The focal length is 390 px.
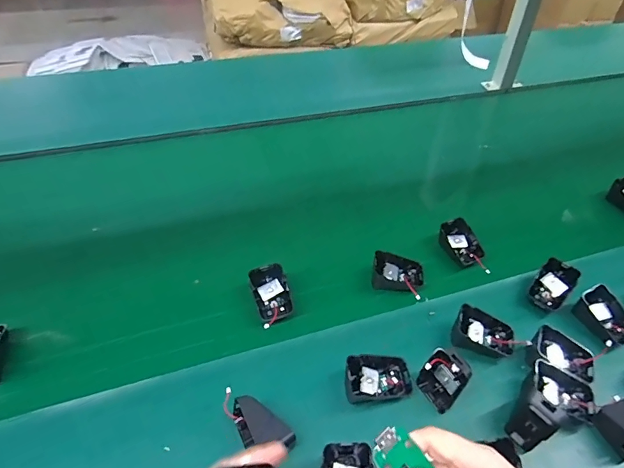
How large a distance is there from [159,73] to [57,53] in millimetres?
1170

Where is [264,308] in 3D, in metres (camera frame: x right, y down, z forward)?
(-0.056, 0.092, 0.499)

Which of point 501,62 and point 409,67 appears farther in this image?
point 409,67

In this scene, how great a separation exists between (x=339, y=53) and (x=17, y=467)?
1.375 metres

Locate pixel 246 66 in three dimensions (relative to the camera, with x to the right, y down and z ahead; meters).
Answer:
(-0.231, -0.611, 1.462)

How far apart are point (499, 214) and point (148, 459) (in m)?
1.249

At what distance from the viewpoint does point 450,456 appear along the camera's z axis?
0.256 meters

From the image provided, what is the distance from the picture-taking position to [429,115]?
1.157 m

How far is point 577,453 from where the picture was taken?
0.369 metres

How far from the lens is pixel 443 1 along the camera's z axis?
1.735m

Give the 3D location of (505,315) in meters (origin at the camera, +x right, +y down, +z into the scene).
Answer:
(0.247, 0.104, 0.477)

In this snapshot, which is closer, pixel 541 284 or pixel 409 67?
pixel 541 284

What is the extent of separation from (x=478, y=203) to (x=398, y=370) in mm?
1049

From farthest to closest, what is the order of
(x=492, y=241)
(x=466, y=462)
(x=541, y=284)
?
(x=492, y=241) → (x=541, y=284) → (x=466, y=462)

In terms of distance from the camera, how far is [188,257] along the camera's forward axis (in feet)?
2.137

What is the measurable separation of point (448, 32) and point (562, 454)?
6.344ft

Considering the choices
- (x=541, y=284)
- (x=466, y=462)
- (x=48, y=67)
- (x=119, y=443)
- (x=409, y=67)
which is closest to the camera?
(x=466, y=462)

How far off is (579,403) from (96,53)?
2.495m

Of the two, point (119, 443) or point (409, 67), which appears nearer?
point (119, 443)

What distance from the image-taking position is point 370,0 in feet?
5.356

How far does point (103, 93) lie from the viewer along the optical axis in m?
1.342

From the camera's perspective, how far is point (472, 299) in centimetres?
49.4

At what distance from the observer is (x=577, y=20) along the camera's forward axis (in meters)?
1.992
